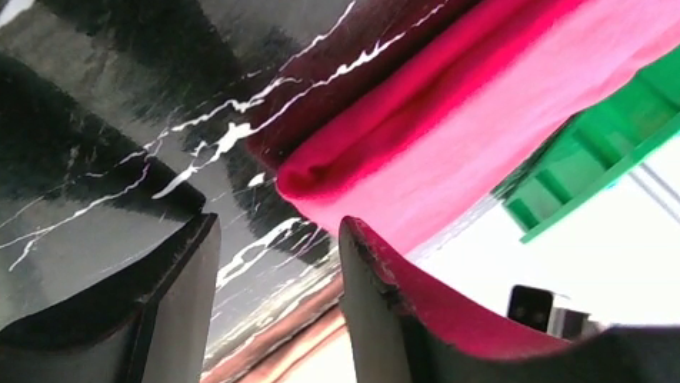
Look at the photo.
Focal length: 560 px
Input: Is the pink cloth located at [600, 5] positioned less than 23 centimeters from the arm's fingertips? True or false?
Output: True.
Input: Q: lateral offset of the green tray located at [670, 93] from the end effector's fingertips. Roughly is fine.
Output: Right 30 centimeters.
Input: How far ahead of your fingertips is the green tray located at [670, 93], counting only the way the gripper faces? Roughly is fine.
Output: 23 centimeters.
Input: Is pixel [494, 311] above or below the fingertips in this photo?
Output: Below.
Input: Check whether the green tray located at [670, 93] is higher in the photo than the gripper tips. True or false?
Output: True.
